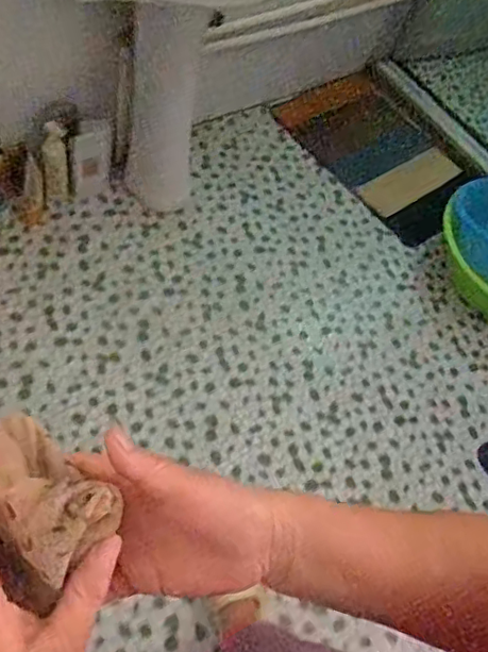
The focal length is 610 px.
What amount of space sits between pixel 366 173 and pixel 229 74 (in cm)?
49.9

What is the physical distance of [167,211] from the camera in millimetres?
1634

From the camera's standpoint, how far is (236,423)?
139.5 cm

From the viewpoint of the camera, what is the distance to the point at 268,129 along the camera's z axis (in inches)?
72.29

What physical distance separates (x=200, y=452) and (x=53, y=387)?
0.350m

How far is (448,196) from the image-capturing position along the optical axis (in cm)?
177.9

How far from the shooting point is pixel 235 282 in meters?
1.587

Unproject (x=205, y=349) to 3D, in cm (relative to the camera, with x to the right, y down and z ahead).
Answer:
(-9.1, 5.6, 147.5)

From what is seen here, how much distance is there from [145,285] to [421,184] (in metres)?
0.895

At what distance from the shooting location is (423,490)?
1.396 meters

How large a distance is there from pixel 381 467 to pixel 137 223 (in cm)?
85.2

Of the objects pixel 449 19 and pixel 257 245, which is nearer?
pixel 257 245

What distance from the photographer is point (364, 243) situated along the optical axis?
1750mm

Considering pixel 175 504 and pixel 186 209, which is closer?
pixel 175 504

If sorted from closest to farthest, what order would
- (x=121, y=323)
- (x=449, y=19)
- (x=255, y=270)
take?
1. (x=121, y=323)
2. (x=255, y=270)
3. (x=449, y=19)

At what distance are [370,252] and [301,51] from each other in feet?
2.055

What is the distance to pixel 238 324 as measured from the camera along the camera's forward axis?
153.5cm

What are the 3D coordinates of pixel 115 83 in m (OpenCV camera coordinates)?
(-0.312, -0.588, 1.479)

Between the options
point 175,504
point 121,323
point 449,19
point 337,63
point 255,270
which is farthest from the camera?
point 449,19

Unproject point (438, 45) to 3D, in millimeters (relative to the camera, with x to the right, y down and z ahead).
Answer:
(670, -966, 2075)

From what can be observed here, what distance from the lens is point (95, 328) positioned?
144.1 cm

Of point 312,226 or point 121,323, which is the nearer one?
point 121,323

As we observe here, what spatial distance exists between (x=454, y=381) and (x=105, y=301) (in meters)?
0.901
